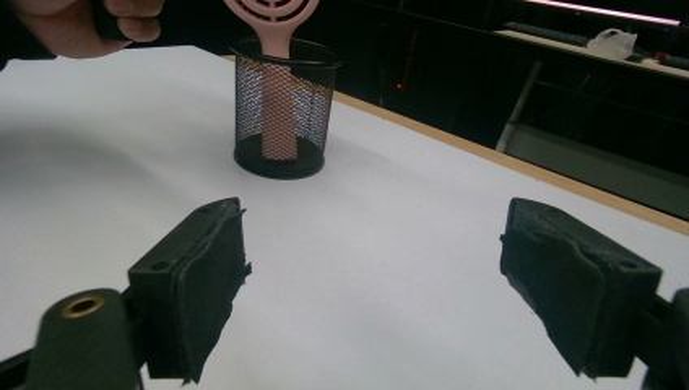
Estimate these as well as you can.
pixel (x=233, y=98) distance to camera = 447 millimetres
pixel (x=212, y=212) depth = 85 millimetres
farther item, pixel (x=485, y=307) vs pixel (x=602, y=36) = Pixel (x=602, y=36)
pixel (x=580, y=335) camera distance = 69 millimetres
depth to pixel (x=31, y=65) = 424 millimetres
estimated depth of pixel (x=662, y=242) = 314 millimetres
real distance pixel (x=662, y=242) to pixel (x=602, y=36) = 1083 millimetres
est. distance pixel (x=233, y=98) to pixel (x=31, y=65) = 240 millimetres
